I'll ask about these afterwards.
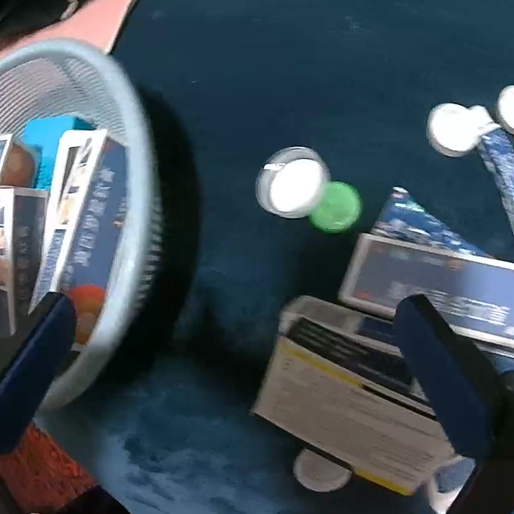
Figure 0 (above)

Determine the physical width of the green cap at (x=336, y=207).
around 1.0 inches
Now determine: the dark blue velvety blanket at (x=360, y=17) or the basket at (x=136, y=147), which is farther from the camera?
the dark blue velvety blanket
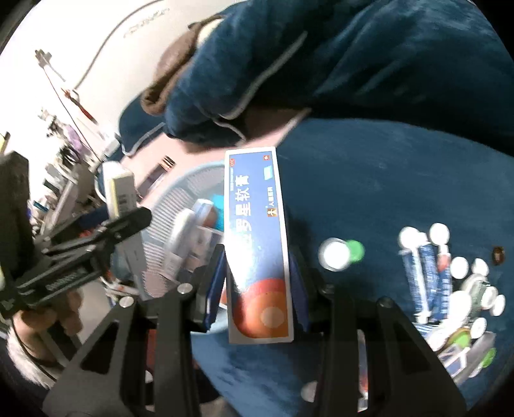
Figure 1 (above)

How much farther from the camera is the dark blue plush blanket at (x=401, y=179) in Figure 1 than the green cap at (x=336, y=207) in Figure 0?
1.6 inches
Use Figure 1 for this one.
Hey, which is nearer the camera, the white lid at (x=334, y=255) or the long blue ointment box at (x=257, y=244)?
the long blue ointment box
